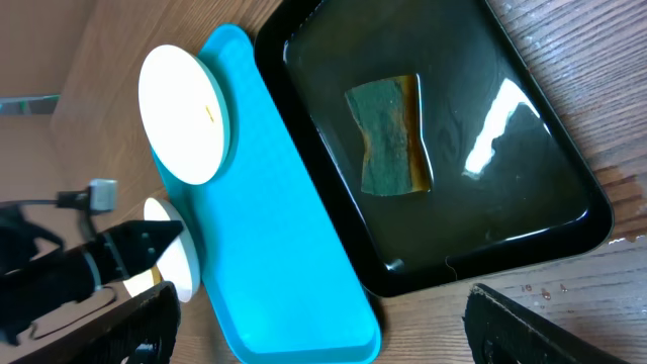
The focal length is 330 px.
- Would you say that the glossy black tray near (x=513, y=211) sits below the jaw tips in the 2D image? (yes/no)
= no
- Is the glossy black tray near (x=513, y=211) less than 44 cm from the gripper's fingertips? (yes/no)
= yes
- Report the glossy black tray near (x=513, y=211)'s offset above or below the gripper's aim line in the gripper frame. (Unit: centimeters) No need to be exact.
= 5 down
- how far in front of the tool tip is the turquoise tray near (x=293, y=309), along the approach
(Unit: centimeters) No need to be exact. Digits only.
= 24
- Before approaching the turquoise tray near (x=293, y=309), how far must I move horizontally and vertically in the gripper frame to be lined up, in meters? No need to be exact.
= 0.04 left; 0.25 down
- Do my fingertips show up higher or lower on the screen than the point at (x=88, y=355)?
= higher
